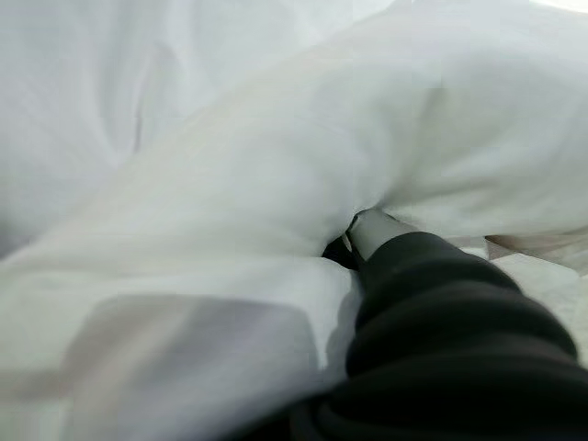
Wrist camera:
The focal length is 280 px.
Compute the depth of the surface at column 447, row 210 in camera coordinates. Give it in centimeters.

11.6 centimeters

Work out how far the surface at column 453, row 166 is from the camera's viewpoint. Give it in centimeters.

10.9 centimeters

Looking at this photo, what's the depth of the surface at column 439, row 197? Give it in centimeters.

11.3 centimeters

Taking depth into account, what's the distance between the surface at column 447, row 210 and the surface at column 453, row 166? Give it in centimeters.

1.8 centimeters

